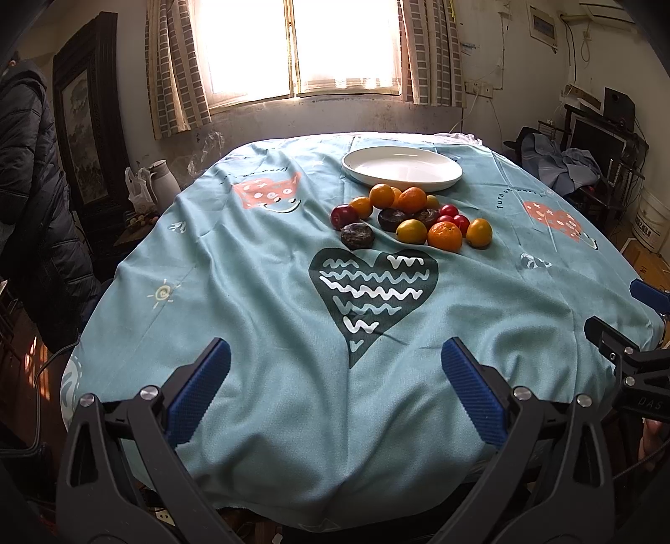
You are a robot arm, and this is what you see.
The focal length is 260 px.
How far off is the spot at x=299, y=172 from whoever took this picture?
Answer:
approximately 47.8 cm
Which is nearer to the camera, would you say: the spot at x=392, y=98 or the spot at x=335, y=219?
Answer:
the spot at x=335, y=219
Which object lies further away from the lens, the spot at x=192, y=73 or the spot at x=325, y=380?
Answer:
the spot at x=192, y=73
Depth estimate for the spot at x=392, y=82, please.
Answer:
approximately 104.9 cm
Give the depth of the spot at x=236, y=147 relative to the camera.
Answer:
approximately 121.8 cm
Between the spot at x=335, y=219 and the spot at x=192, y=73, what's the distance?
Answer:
approximately 122.6 cm
